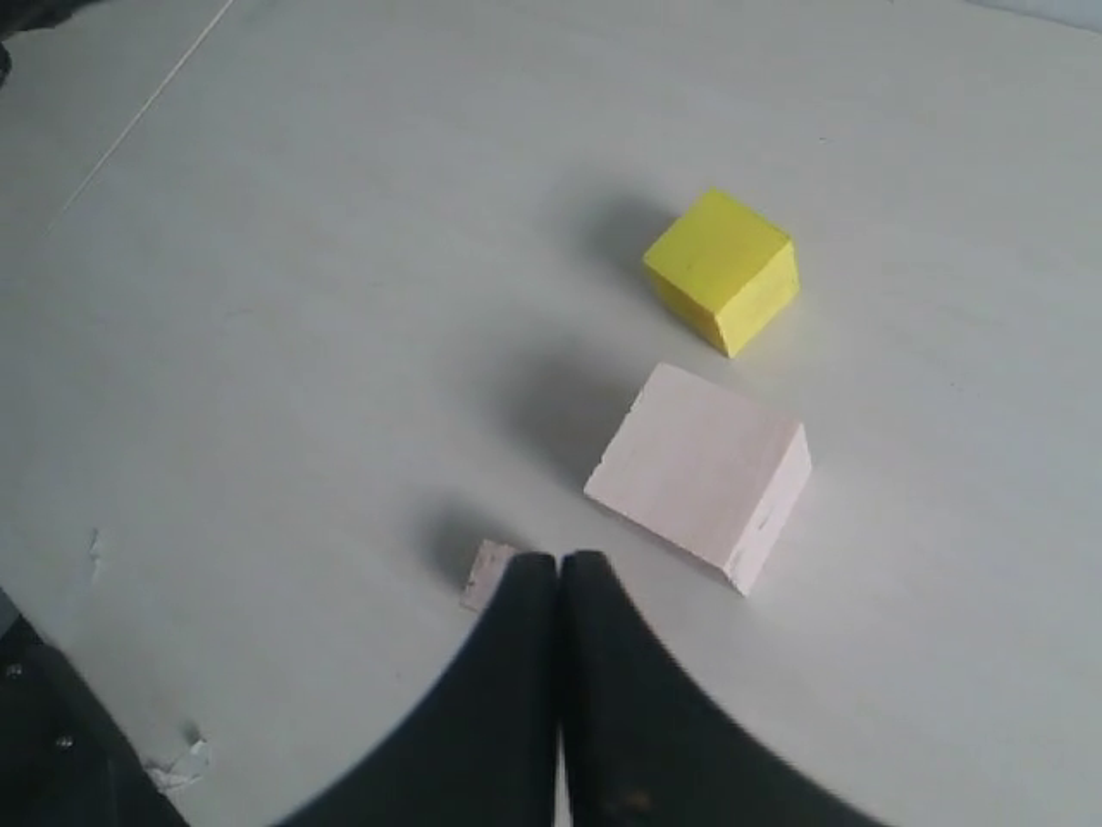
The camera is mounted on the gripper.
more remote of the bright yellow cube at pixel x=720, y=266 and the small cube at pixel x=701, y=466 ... The bright yellow cube.
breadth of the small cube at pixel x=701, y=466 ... 10.4 cm.
